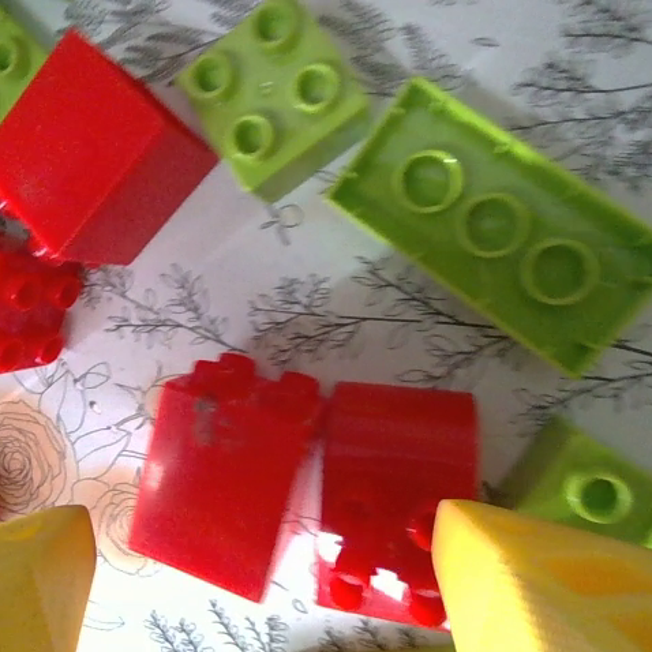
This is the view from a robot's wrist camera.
How wide does the hand have to open to take the lime green brick near (534, 246) (millimeters)? Tell me briefly.
Answer: Somewhere near 31 mm.
Can you estimate how long the lime green brick near (534, 246) is (millimeters)? Tell me briefly.
Answer: Around 62 mm long.
